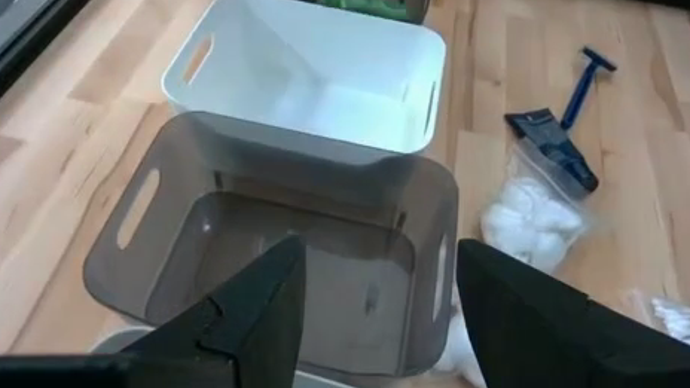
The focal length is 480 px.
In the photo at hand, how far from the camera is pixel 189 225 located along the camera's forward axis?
358mm

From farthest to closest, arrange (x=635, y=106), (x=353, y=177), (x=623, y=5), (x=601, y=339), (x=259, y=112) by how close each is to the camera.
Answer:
1. (x=623, y=5)
2. (x=635, y=106)
3. (x=259, y=112)
4. (x=353, y=177)
5. (x=601, y=339)

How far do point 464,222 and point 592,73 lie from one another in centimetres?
24.3

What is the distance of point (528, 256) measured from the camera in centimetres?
34.6

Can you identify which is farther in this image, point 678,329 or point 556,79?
point 556,79

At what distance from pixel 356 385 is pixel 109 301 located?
0.512 feet

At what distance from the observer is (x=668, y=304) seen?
0.36 m

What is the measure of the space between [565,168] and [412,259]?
160 mm

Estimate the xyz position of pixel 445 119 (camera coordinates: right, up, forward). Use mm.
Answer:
(93, 69, 446)

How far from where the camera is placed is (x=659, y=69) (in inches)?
20.32

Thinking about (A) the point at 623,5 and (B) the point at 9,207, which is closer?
(B) the point at 9,207

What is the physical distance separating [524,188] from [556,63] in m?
0.20

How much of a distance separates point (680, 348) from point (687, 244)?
40.6 centimetres

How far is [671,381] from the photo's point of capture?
48mm

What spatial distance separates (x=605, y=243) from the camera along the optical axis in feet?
1.27

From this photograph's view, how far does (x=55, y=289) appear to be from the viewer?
32.6cm

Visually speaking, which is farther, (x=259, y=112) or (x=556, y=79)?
(x=556, y=79)

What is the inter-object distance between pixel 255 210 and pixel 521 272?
11.88 inches

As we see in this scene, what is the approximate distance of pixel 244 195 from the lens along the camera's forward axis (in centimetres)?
37.6

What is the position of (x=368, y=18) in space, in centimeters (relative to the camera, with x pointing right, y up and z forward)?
(1.9, 14.5, 39.0)

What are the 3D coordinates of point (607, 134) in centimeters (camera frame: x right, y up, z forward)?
(24.9, 5.7, 45.5)

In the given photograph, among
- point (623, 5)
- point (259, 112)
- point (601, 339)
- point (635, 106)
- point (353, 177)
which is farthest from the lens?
point (623, 5)

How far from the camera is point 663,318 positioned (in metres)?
0.35
